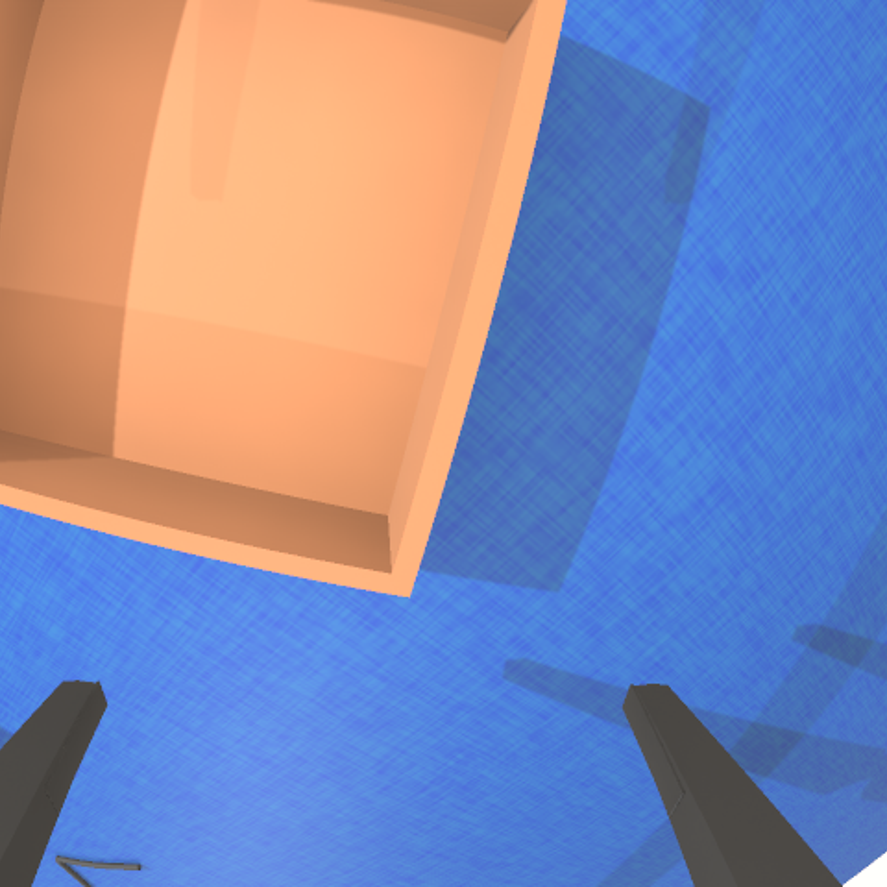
how much distance between gripper fingers and the tray located at (x=220, y=265)
Roughly 11 centimetres
Which lies nearer to the arm's fingertips, the spot at pixel (x=431, y=80) or the spot at pixel (x=553, y=784)?
The spot at pixel (x=431, y=80)
to point at the spot at pixel (x=276, y=396) how must the gripper move in left right and up down
Left by 2 centimetres / up by 4 centimetres
Would the spot at pixel (x=276, y=396) remain out ahead of the end effector after it moves 4 centimetres forward? Answer yes or no.
Yes
